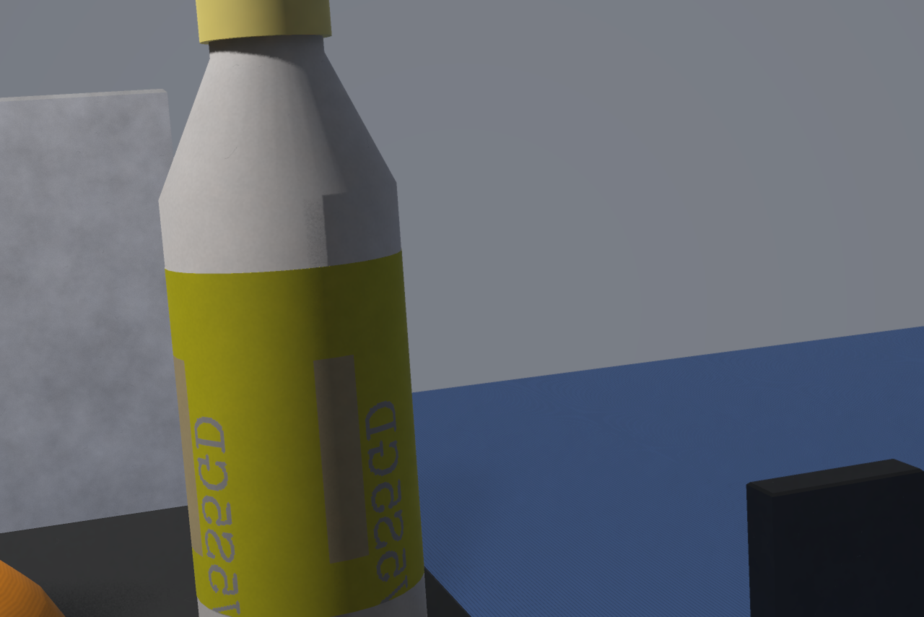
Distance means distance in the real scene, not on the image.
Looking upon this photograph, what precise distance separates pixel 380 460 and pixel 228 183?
0.070m

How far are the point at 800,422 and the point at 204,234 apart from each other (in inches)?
157.73

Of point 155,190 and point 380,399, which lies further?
point 155,190

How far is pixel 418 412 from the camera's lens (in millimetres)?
4595

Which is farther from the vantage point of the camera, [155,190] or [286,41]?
[155,190]

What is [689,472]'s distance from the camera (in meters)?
3.646

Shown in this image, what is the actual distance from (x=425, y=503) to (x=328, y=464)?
3261 millimetres

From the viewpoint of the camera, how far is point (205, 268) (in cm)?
28.7

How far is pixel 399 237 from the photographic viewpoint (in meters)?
0.307

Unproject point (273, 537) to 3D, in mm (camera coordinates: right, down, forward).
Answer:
(-42, 51, 292)

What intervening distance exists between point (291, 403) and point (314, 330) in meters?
0.017

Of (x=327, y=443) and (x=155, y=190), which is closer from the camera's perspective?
(x=327, y=443)

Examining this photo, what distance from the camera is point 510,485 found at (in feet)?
11.918

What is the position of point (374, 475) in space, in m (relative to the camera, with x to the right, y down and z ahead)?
(-0.020, 0.037, 0.297)

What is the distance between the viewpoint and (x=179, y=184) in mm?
291

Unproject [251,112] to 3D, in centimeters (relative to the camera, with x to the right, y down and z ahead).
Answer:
(-4.5, -4.2, 28.7)

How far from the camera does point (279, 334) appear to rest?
0.936 ft

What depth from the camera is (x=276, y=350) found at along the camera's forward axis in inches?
11.25

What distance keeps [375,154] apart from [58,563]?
6.86 inches

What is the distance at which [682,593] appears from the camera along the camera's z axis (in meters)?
2.767

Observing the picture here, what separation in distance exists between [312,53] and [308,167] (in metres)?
0.029
